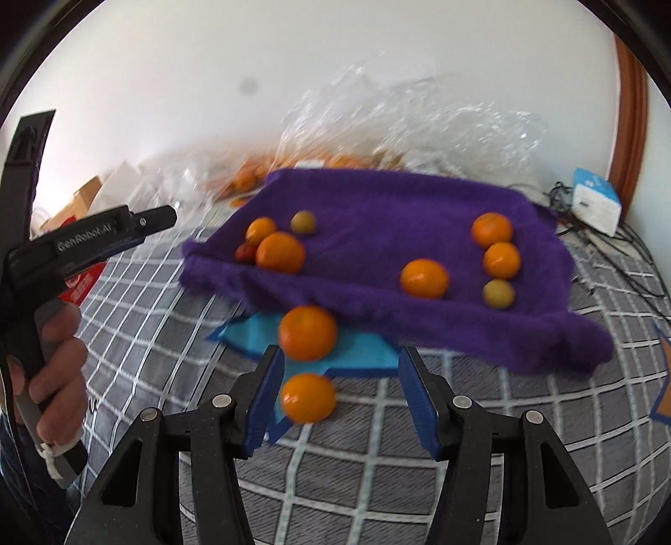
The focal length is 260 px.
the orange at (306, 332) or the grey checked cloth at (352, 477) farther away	orange
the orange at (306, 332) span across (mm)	40
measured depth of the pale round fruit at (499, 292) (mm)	170
